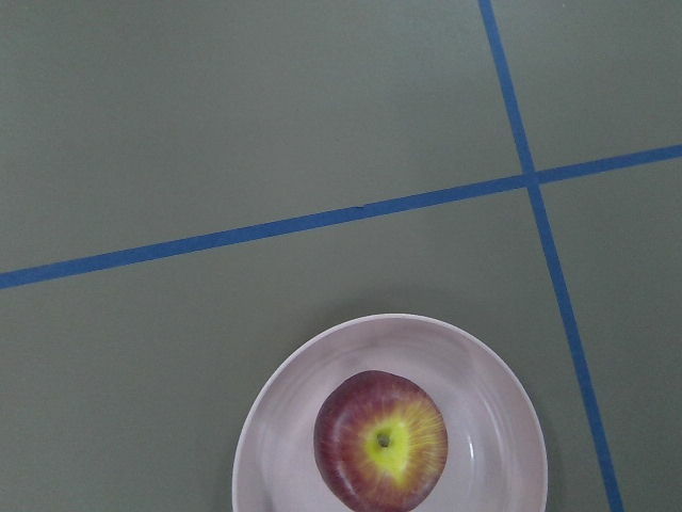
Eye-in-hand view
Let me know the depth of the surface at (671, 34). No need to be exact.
Approx. 409 mm
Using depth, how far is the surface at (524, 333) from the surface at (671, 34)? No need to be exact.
Approx. 285 mm
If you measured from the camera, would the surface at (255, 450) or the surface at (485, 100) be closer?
The surface at (255, 450)
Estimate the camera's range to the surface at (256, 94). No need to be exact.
Approx. 354 mm
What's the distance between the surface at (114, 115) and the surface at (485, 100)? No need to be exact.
Approx. 269 mm
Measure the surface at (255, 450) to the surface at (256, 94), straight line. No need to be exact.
Approx. 241 mm
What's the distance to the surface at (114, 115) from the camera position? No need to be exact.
Approx. 338 mm
